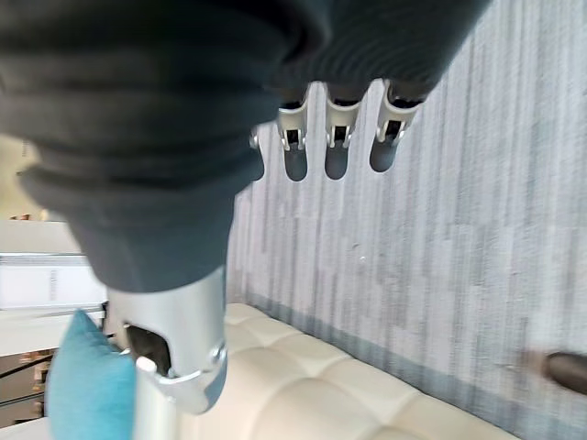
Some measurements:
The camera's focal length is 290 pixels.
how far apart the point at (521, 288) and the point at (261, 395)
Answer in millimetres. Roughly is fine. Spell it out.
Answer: Five hundred fifty-one millimetres.
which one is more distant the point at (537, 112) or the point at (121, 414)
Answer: The point at (121, 414).
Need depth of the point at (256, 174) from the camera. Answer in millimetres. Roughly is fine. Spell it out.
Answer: Sixty-nine millimetres.
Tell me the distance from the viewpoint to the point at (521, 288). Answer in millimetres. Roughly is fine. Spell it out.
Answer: Five hundred fifty-six millimetres.
